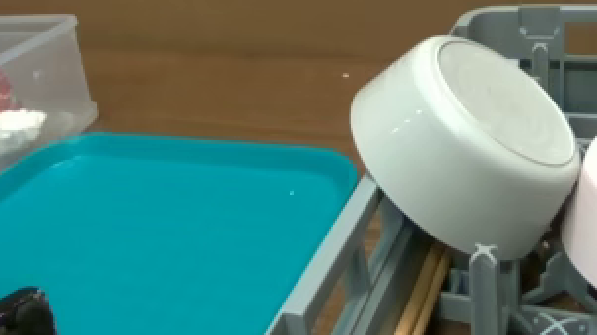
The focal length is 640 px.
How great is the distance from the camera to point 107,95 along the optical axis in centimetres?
71.3

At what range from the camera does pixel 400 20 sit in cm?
63.5

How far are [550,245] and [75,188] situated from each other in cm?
36.9

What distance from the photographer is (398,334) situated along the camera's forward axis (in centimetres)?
29.9

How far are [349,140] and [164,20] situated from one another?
37.1 cm

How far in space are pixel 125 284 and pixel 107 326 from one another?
0.034 meters

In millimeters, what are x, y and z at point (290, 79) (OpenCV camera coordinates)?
(-7, -92, 666)

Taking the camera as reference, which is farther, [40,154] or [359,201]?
[40,154]

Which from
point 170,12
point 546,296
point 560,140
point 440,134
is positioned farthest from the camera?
point 170,12

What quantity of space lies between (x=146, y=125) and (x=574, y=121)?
1.272 ft

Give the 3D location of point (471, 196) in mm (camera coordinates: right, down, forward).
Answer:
(73, 12, 266)

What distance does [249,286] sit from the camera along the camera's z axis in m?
0.399

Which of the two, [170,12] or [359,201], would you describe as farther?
[170,12]

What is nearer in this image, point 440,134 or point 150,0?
point 440,134

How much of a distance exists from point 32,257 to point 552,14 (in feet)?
1.315

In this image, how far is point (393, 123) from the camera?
0.912ft

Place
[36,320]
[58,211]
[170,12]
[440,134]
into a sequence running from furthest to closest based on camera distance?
[170,12], [58,211], [440,134], [36,320]

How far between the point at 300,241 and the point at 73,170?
240 mm

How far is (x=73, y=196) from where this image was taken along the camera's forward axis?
0.527 metres

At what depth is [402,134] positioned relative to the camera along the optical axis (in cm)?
27.4

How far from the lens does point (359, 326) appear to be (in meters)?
0.271

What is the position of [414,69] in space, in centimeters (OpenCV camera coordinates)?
(5.2, -4.3, 27.8)

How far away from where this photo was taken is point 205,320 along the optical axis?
15.00 inches
